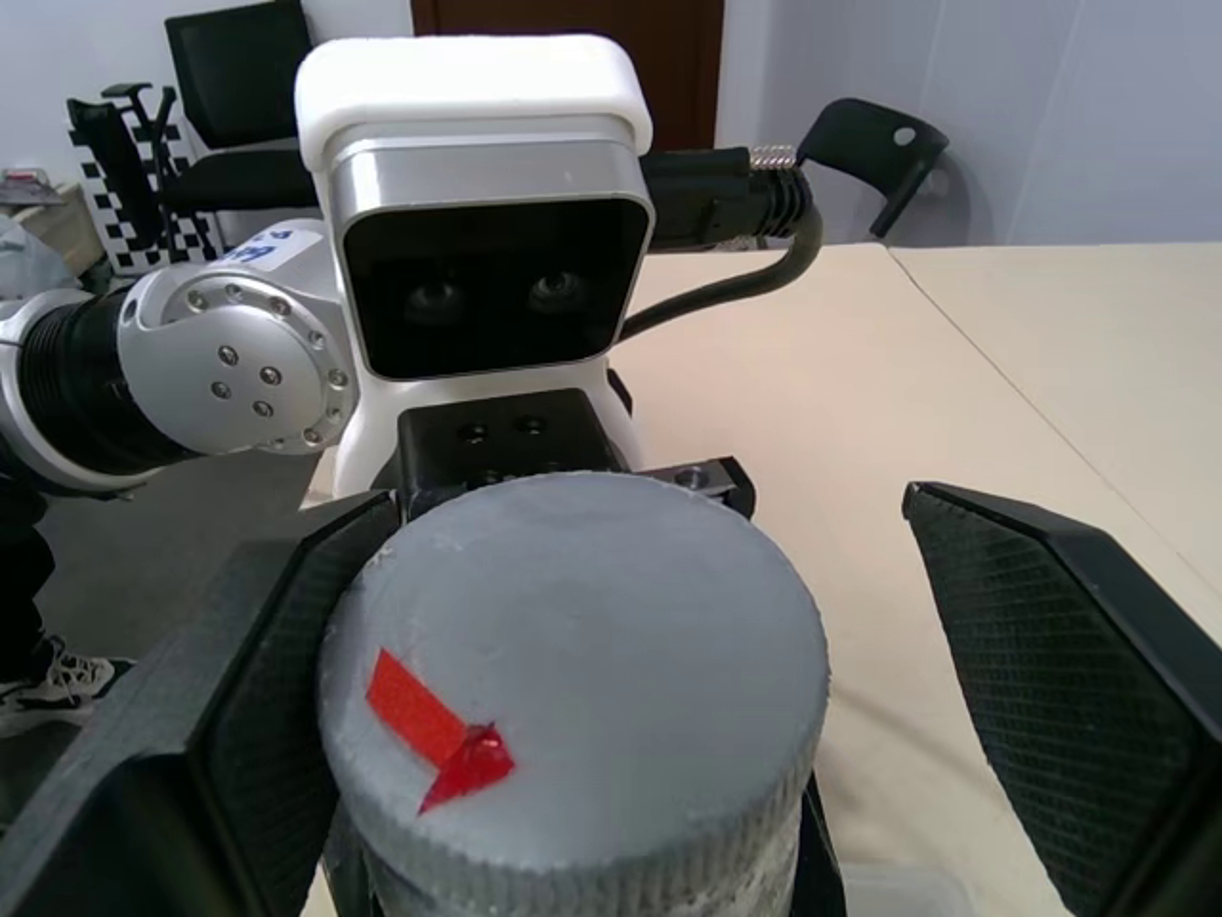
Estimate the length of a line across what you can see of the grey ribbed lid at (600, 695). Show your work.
Actual size: about 4.3 cm
Opposite edges: (321, 695), (825, 695)
Size in pixels = 825 - 321 = 504 px
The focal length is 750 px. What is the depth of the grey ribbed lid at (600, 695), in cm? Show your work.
Distance from the camera = focal length * actual size / size in pixels = 750 * 4.3 / 504 = 6.4 cm
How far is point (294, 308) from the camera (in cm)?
18.8
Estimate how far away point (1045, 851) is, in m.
0.073
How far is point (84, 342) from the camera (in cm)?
20.8
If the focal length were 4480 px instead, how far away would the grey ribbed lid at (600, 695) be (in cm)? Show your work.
Distance from the camera = focal length * actual size / size in pixels = 4480 * 4.3 / 504 = 38.2 cm
